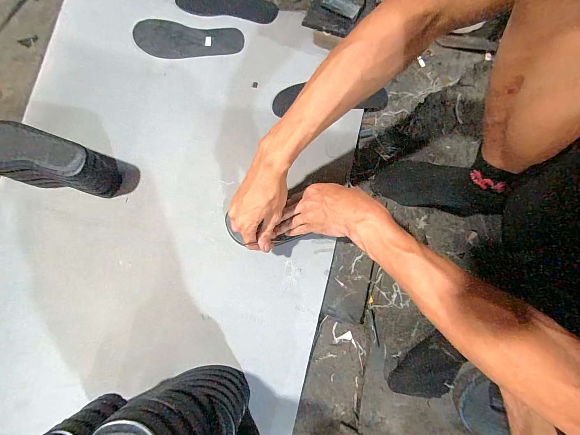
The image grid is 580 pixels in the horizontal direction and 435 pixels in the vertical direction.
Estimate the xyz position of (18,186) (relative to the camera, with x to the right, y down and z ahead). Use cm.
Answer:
(-54.7, -6.2, 55.1)

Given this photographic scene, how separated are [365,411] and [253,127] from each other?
0.59 meters

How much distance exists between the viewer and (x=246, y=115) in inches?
23.12

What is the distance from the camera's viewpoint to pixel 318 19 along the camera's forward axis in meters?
0.54

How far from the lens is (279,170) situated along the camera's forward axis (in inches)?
14.53

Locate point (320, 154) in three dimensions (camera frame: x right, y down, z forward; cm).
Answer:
(6.1, -12.7, 55.0)

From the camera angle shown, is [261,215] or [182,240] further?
[182,240]

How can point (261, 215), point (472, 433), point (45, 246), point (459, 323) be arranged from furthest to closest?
point (45, 246)
point (472, 433)
point (261, 215)
point (459, 323)

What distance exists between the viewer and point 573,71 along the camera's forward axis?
0.16 meters

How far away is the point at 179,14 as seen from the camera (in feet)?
2.07

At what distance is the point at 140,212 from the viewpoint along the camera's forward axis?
1.829ft

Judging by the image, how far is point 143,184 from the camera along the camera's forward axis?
0.58m

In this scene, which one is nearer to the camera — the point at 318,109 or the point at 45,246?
the point at 318,109

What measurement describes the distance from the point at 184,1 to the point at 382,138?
1.860 feet

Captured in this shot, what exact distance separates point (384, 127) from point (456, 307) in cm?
42.1

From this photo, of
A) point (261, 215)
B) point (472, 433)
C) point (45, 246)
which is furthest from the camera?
point (45, 246)

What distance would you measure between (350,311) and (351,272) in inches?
2.68

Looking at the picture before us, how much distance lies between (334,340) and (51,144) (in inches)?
24.24

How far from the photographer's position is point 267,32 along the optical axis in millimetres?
621

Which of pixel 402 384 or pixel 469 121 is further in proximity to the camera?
pixel 469 121

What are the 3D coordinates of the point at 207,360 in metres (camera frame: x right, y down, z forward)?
(-0.153, 0.265, 0.507)

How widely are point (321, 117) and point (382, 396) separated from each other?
48.3cm

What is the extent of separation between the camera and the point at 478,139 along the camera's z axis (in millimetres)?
558
